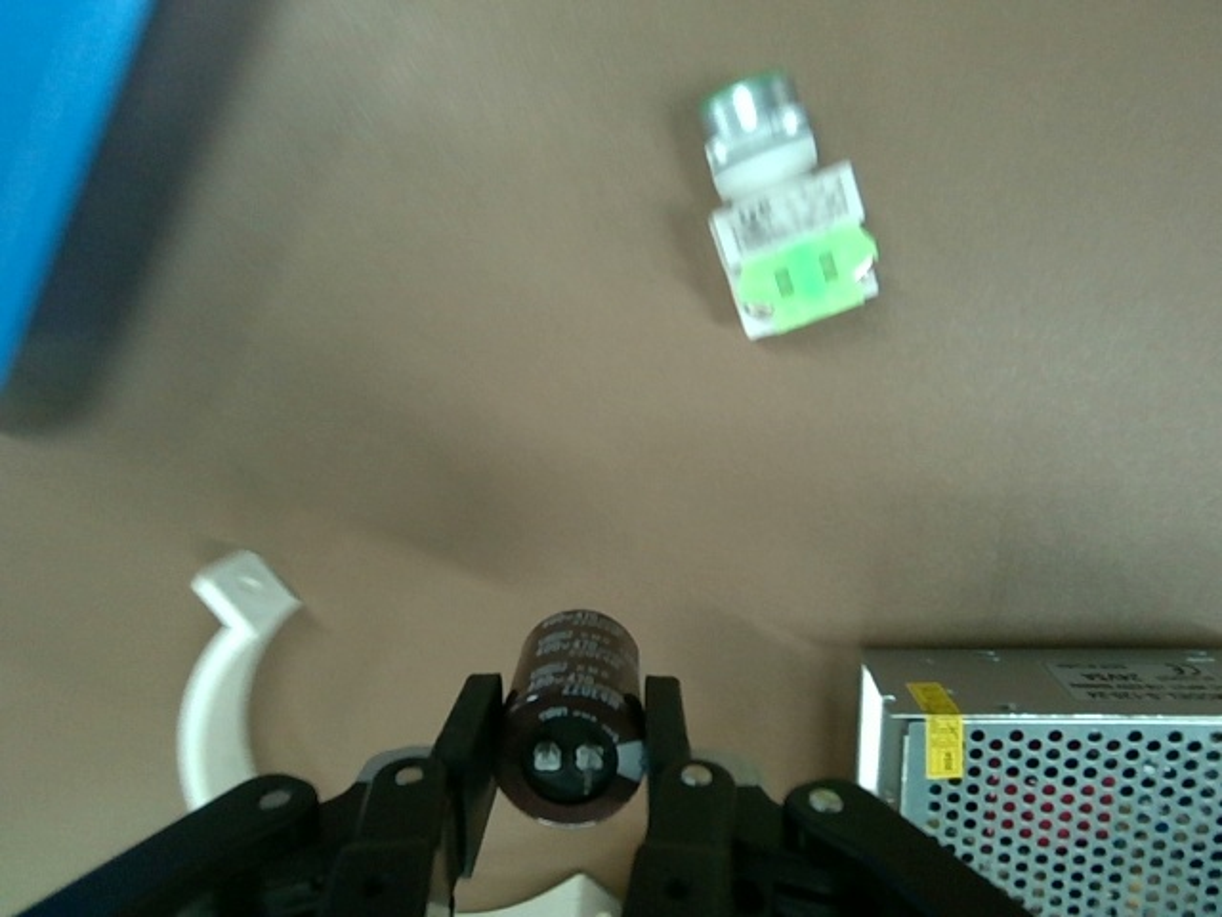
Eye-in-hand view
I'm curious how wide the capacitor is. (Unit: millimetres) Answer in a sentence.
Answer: In reality, the capacitor is 27 millimetres wide.
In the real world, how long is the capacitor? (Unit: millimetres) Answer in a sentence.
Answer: Physically, the capacitor is about 48 millimetres in length.
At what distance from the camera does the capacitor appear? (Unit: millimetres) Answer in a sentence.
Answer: By my estimate, the capacitor is 142 millimetres from the camera.
